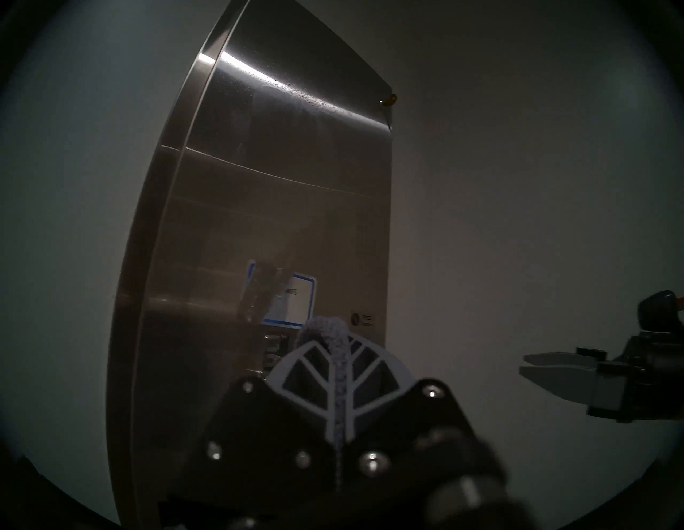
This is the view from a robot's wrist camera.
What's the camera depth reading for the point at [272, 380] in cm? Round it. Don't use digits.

nine centimetres

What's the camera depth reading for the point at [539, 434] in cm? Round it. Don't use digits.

forty-three centimetres

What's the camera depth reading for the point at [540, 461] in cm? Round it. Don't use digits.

forty-two centimetres

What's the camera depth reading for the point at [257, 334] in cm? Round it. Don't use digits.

twenty-four centimetres

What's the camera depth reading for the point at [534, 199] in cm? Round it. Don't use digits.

forty-nine centimetres

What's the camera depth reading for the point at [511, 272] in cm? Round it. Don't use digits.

fifty-one centimetres

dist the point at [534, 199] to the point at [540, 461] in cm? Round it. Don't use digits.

fifty-four centimetres

